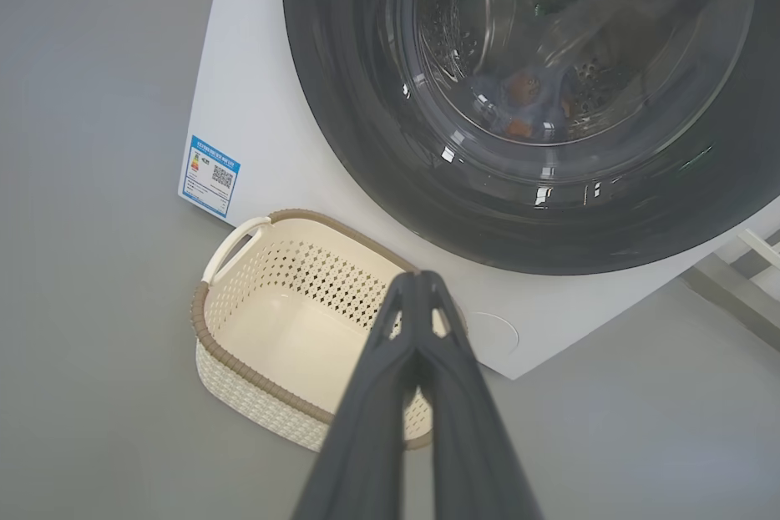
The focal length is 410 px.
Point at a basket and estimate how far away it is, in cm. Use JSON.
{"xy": [285, 305], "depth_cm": 54.4}
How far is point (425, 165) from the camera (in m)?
0.408
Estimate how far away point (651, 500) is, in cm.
64.1
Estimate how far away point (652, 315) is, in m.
1.083
